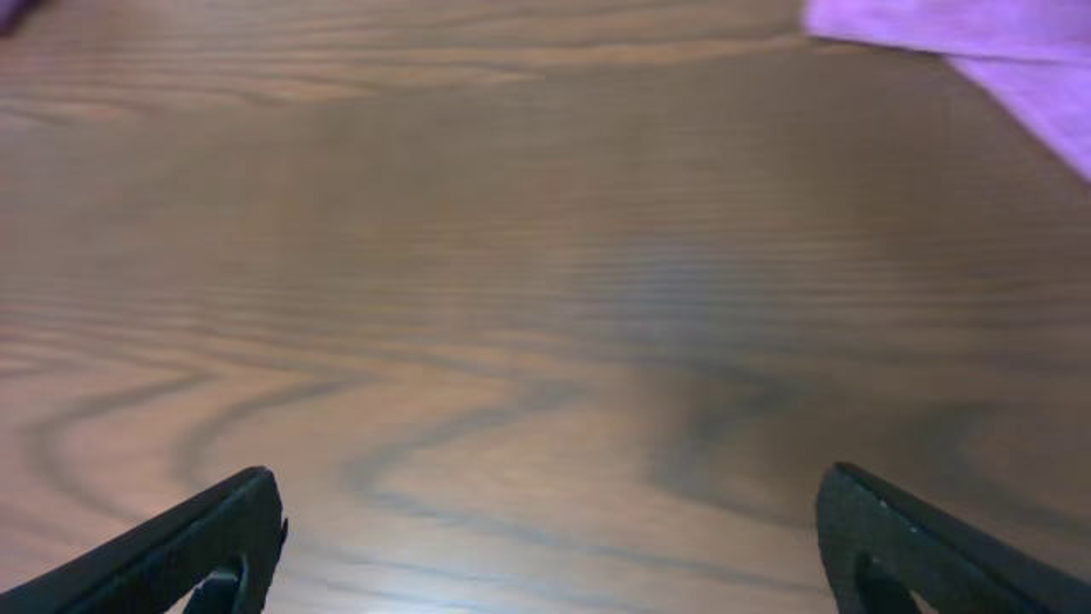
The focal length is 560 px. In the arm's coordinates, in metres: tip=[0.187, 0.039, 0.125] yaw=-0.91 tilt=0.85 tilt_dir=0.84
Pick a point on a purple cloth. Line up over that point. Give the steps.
Purple cloth: pixel (1013, 43)
Spot straight below the gripper: (612, 528)
Gap right in the picture ≈ 0.191 m
Gap up in the picture ≈ 0.201 m
Picture right, in the arm's axes = (cos(yaw), sin(yaw)) = (cos(-0.91), sin(-0.91)) = (0.614, -0.790)
Picture up, in the arm's axes = (-sin(yaw), cos(yaw)) = (0.790, 0.614)
Move = gap right × picture right + gap up × picture up = 0.191 × (0.614, -0.790) + 0.201 × (0.790, 0.614) = (0.276, -0.027) m
New position = tip + move = (0.187, 0.039) + (0.276, -0.027) = (0.463, 0.012) m
Length of the move = √(0.276² + (-0.027)²) = 0.277 m
Already lined up (within 0.02 m)? 0.277 ≥ 0.02, so no
